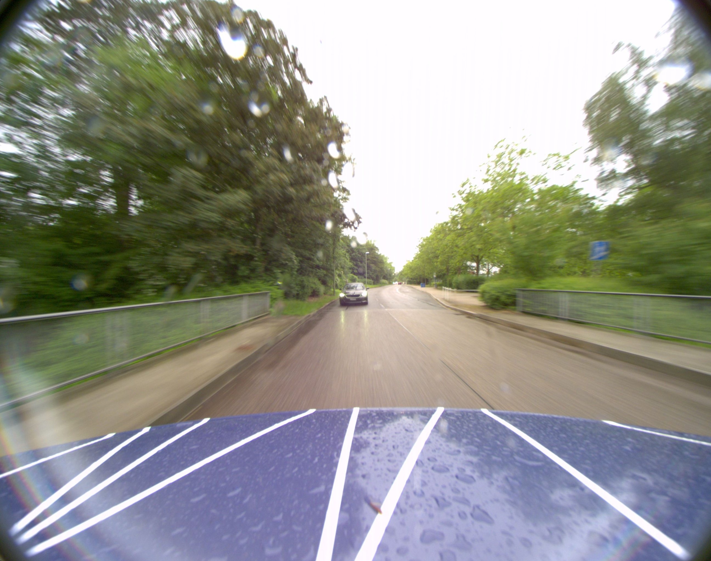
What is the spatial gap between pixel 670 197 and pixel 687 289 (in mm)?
7128

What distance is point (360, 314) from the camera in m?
14.1

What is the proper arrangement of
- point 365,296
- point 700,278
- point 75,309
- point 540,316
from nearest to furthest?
point 700,278 → point 540,316 → point 75,309 → point 365,296

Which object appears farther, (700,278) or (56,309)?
(56,309)

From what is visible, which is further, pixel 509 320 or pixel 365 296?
pixel 365 296

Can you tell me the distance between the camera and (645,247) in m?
7.95

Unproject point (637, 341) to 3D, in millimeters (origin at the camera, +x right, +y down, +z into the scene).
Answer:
(7535, 1568, 6715)

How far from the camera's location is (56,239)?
1183 cm

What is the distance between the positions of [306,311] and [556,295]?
391 inches

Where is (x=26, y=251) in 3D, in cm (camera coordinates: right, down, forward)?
(-1329, -127, 1005)

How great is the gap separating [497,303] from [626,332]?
4.23 metres

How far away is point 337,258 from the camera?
25567mm

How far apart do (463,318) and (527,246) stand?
4.14 meters

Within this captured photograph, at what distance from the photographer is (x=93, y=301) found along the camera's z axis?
1226 cm

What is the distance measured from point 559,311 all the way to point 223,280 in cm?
1335

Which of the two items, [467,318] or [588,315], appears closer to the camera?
[588,315]

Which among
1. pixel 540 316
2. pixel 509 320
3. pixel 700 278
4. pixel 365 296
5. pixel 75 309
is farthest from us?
pixel 365 296

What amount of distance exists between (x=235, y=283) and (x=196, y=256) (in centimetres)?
637

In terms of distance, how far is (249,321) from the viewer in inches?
329

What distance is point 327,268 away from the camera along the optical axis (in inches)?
980

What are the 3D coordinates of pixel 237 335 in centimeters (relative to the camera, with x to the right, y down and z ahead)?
(-340, 148, 709)

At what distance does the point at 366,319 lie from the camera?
12.0 meters

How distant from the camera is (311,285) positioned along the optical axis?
17.9 m
